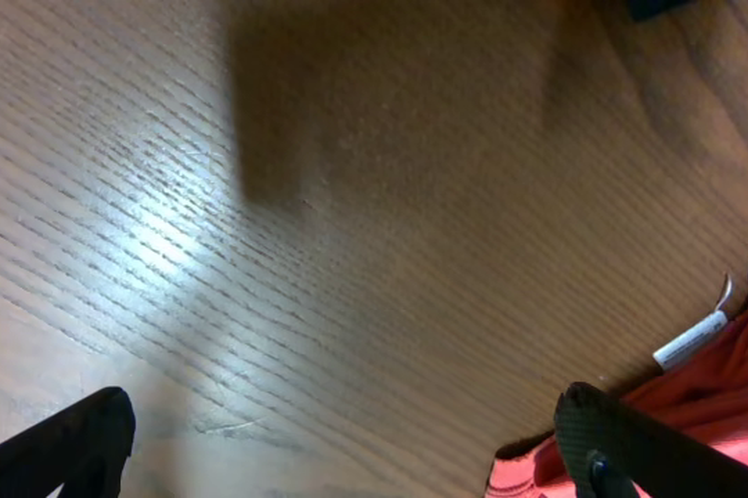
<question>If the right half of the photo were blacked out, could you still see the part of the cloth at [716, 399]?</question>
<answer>No</answer>
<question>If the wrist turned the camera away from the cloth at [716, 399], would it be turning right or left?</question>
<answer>Left</answer>
